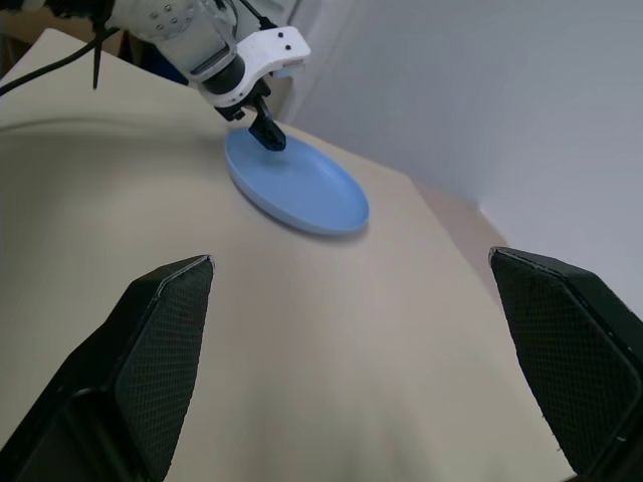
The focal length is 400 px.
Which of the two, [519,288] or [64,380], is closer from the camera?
[64,380]

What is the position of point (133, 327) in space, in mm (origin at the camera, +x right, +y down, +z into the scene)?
(-29, 14, 63)

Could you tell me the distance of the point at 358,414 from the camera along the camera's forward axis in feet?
0.893

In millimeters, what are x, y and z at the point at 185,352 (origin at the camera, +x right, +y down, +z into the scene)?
(-27, 23, 80)

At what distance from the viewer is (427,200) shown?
2.297ft

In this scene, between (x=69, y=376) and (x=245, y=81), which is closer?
(x=69, y=376)

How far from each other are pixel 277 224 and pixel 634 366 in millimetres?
365

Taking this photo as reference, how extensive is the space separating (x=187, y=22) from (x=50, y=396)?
0.329m

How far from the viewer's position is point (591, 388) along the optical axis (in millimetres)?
64

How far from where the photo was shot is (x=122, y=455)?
2.37 inches

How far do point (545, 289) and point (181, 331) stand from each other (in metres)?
0.072

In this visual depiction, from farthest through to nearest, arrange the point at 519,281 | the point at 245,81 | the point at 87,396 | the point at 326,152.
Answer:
the point at 326,152 → the point at 245,81 → the point at 519,281 → the point at 87,396

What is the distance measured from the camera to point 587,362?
65mm

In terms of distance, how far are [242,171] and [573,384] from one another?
40.2cm

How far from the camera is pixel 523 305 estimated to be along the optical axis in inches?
3.33

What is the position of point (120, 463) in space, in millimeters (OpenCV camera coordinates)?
(-30, 34, 60)

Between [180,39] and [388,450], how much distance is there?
34.8 cm

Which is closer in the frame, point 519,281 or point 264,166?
point 519,281

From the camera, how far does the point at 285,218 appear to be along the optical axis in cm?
40.2

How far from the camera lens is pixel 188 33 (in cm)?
32.0

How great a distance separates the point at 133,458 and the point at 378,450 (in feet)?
0.764

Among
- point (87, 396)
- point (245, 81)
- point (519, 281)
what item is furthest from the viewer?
point (245, 81)

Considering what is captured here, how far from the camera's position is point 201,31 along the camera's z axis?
1.068 ft
